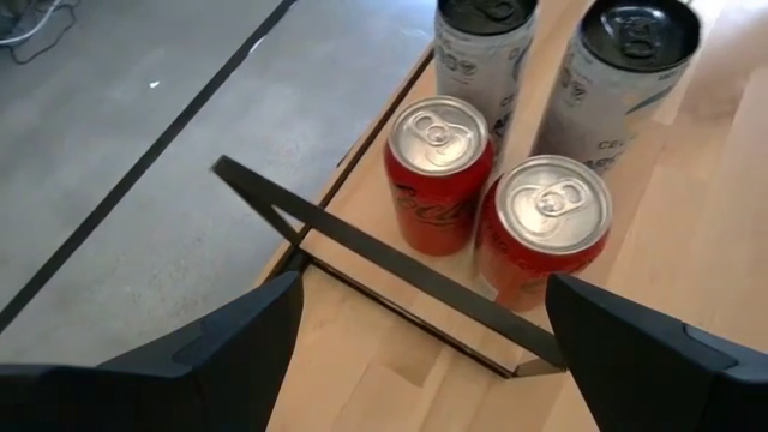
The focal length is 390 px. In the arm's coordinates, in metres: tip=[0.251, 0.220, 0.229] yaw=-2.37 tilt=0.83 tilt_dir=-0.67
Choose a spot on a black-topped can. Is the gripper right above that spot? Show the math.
Black-topped can: at (484, 28)
Where the gripper would land: (442, 371)
Error right in the picture ≈ 0.035 m
Error up in the picture ≈ 0.150 m
Picture right, in the arm's axes = (cos(yaw), sin(yaw)) = (cos(-2.37), sin(-2.37)) = (-0.717, -0.697)
Picture up, in the arm's axes = (-sin(yaw), cos(yaw)) = (0.697, -0.717)
Move = error right × picture right + error up × picture up = 0.035 × (-0.717, -0.697) + 0.150 × (0.697, -0.717) = (0.079, -0.132) m
Target = tip + move = (0.251, 0.220) + (0.079, -0.132) = (0.330, 0.088) m
Distance to move = √(0.079² + (-0.132)²) = 0.154 m
Lined up (within 0.02 m)? 0.154 ≥ 0.02, so no
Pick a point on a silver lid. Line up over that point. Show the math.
Silver lid: at (438, 136)
Where the gripper would land: (442, 371)
Error right in the picture ≈ 0.008 m
Error up in the picture ≈ 0.108 m
Picture right, in the arm's axes = (cos(yaw), sin(yaw)) = (cos(-2.37), sin(-2.37)) = (-0.717, -0.697)
Picture up, in the arm's axes = (-sin(yaw), cos(yaw)) = (0.697, -0.717)
Move = error right × picture right + error up × picture up = 0.008 × (-0.717, -0.697) + 0.108 × (0.697, -0.717) = (0.070, -0.083) m
Target = tip + move = (0.251, 0.220) + (0.070, -0.083) = (0.321, 0.137) m
Distance to move = √(0.070² + (-0.083)²) = 0.109 m
Lined up before the move (within 0.02 m)? 0.109 ≥ 0.02, so no
